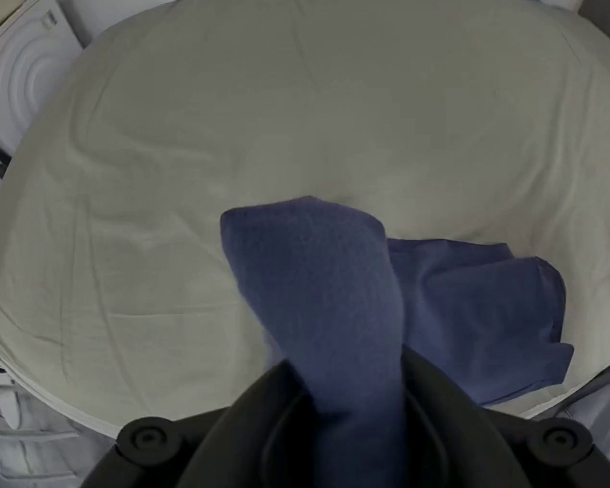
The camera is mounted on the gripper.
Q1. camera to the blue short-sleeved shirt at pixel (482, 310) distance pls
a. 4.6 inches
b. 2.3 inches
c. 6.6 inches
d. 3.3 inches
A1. c.

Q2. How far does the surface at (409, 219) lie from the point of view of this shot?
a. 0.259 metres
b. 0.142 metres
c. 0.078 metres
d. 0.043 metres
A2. a.

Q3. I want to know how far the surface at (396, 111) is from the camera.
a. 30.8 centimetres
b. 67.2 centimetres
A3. a.

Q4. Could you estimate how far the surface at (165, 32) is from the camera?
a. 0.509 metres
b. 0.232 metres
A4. a.

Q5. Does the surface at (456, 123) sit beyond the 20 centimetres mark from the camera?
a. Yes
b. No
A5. a.

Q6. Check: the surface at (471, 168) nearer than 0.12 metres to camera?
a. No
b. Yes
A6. a.

